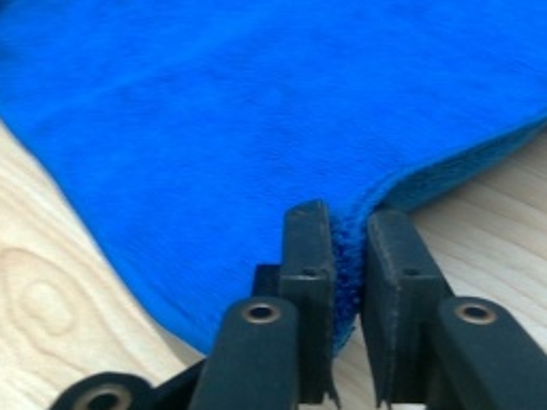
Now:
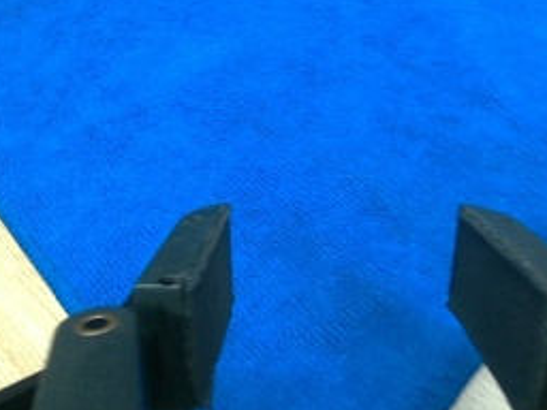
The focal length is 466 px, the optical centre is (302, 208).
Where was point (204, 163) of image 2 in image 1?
[196, 281]
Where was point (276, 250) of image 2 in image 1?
hidden
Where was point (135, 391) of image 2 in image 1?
on the gripper
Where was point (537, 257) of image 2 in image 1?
on the gripper
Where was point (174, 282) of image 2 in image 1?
on the gripper
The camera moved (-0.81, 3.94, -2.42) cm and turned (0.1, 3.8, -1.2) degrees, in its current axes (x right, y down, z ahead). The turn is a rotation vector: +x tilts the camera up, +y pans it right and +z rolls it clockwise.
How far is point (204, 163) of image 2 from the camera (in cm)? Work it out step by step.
Match in image 1: (196, 281)
Lens distortion: small
With the camera's turn undone = (196, 281) rotated by (-0.1, -3.8, 1.2) degrees = (161, 281)
Disparity in y = 281 − 163 = 118 px
Pixels from centre = 281 − 208 = 73 px
Depth = (focal length × move down − pixels from centre × move ahead) / disparity = (466 × 3.94 − 73 × (-2.42)) / 118 = (1836.04 − (-176.66)) / 118 = 2012.7 / 118 = 17.1 cm
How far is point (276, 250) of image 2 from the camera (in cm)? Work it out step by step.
Match in image 1: hidden, so can't triangulate
Estimated depth ≈ 15.0 cm
